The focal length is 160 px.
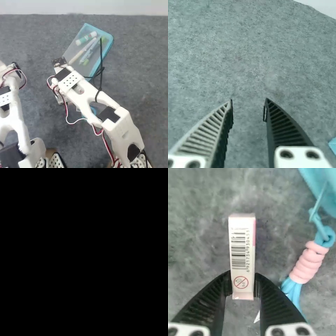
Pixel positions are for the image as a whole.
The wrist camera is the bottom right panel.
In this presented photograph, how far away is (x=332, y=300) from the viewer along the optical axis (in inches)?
6.24

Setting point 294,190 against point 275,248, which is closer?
point 294,190

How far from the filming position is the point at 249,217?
0.10 metres

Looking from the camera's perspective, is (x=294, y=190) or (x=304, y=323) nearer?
(x=304, y=323)

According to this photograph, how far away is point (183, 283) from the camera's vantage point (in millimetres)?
155

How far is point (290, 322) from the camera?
0.08 meters

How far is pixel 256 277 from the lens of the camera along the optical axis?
12.9 centimetres

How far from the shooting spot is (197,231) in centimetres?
13.1

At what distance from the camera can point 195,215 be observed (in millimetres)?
125

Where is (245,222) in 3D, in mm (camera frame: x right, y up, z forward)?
(-4, 19, 100)

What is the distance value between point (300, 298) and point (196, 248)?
0.11 metres

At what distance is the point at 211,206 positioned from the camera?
4.79 inches

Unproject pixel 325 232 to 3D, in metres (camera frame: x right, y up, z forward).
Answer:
(0.055, 0.015, 0.121)

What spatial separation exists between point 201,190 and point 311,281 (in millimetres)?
121

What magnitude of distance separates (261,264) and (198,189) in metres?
0.08

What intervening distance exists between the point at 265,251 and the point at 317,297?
0.232 feet
